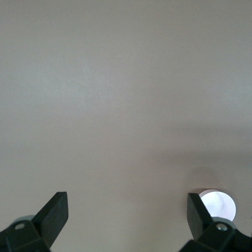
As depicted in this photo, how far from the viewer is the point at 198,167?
60.5 cm

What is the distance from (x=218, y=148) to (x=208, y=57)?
0.271 metres

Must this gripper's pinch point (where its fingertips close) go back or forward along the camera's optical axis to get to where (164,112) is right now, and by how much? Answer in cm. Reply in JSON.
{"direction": "forward", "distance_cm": 43.5}

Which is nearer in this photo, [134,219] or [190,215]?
[190,215]

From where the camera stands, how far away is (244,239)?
9.7 cm

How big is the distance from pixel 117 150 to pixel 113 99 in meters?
0.154

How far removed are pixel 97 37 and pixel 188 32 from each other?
0.262 meters

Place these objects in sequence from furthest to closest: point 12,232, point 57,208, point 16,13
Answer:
point 16,13
point 57,208
point 12,232

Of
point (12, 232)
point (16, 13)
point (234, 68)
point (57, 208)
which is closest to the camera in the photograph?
point (12, 232)

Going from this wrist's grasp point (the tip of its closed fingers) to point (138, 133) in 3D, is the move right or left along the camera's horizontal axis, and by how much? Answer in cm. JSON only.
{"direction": "right", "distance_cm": 3.8}

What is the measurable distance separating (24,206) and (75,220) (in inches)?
6.74

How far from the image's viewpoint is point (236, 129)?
585mm

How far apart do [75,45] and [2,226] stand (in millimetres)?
618

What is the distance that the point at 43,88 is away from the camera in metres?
0.623

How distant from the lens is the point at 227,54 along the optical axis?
0.568 meters

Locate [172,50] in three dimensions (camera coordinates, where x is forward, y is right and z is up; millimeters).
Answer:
(580, 136, 219)

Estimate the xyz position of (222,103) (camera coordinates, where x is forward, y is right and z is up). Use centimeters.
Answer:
(58.2, 28.6, 6.8)

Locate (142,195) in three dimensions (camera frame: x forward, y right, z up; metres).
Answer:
(0.629, 0.052, -0.217)

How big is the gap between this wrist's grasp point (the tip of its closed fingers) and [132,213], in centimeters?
52.0

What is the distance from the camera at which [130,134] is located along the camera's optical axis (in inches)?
24.16

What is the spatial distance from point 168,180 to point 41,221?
544 mm

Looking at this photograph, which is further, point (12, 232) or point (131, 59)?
point (131, 59)

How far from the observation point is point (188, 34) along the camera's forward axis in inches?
22.54

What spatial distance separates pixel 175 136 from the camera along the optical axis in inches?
23.73

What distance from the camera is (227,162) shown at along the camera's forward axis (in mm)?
596

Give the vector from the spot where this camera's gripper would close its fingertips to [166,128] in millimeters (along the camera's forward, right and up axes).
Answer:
(439, 119, 57)

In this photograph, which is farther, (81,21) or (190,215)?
(81,21)
